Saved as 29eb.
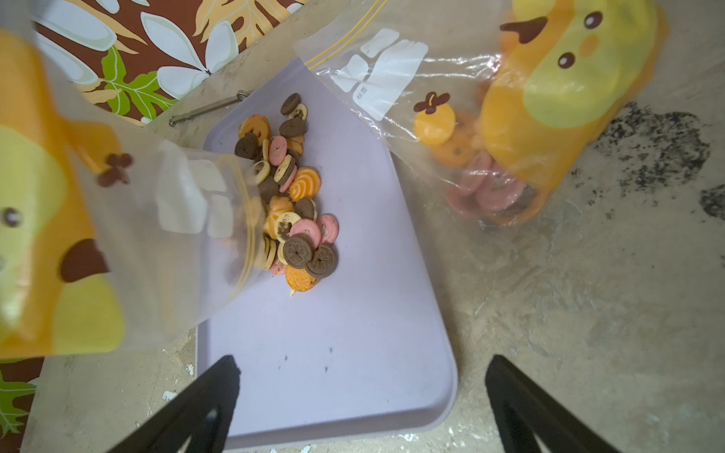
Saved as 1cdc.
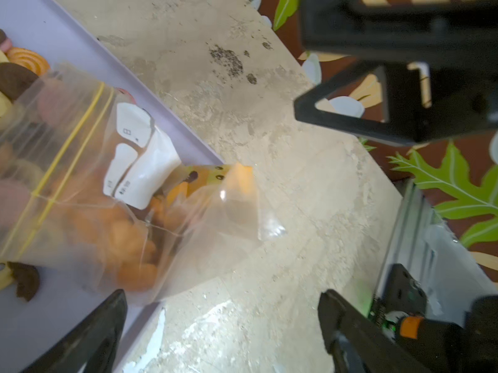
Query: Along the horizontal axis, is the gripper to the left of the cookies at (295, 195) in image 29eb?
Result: no
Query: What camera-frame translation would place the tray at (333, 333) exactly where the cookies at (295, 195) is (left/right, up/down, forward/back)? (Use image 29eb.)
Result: 45 millimeters left / 116 millimeters up / 46 millimeters forward
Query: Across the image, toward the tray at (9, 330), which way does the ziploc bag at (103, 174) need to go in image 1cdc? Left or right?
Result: left
